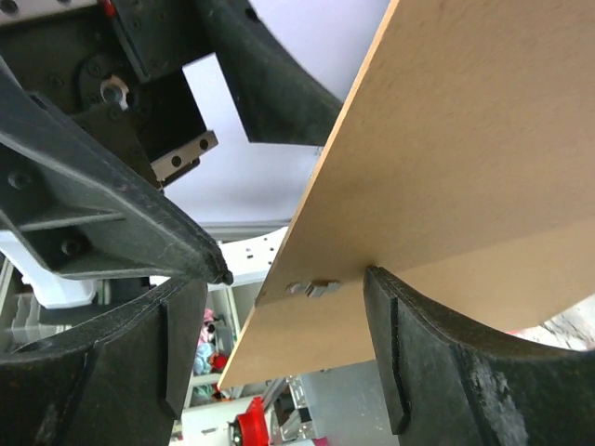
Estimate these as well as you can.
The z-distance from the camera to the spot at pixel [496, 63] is 3.3 in.
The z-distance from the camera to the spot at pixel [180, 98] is 7.7 in.
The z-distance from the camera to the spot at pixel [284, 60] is 6.6 in.
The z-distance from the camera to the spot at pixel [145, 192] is 4.3 in.
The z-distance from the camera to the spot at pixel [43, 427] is 2.2 in.
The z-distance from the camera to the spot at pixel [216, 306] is 91.7 in.
